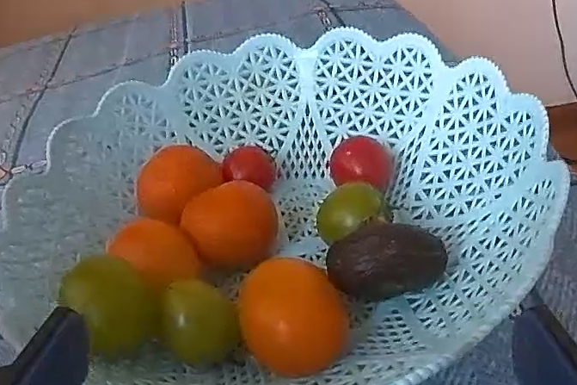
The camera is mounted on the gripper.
Operator: If the picture were flipped upside down, would the dark avocado at [385, 259] be below the smooth orange at [294, 317]?
Robot: Yes
Operator: Which is horizontally closer to the image's right edge, the smooth orange at [294, 317] or the dark avocado at [385, 259]?
Robot: The dark avocado
Operator: Someone behind the camera is looking at the smooth orange at [294, 317]. Which way should they turn their head to see the dark avocado at [385, 259], right or left?
Robot: Right
Operator: Suppose the image is mirrored top-to-bottom; is the dark avocado at [385, 259] then positioned higher in it than the smooth orange at [294, 317]?
Robot: No
Operator: With the gripper at the image centre, which of its sides is more likely to bump the fruit basket at [475, 177], left or right?
Robot: Right
